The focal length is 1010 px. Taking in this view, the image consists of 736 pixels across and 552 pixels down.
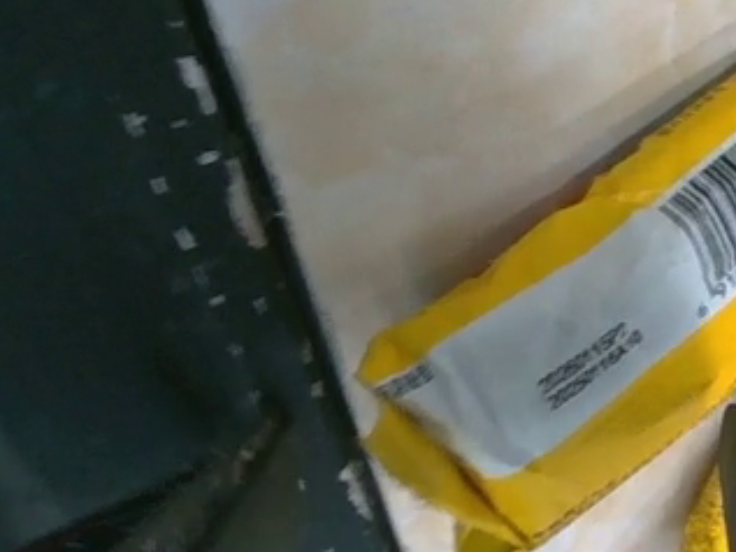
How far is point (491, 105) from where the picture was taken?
5.32 inches

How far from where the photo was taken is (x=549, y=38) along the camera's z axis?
5.20 inches

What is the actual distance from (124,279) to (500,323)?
0.05m

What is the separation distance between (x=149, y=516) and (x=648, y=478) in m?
0.14

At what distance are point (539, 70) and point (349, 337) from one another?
0.156 ft

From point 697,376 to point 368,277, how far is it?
0.168 ft

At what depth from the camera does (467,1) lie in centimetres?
12.4

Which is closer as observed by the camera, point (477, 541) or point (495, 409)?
point (495, 409)

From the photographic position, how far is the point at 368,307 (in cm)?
14.8

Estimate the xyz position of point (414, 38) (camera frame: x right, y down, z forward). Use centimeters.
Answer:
(0.6, -2.9, 12.5)

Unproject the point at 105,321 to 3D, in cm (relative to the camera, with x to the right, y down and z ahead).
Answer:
(-3.1, 0.6, 13.0)

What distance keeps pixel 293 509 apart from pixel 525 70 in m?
0.07

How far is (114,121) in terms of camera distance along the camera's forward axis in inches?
4.50

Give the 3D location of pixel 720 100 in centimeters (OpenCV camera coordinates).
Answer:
(5.2, -2.6, 14.1)

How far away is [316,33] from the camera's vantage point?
4.69 inches

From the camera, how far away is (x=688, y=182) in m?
0.14

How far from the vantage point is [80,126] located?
0.371 feet

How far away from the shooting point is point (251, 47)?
117 mm
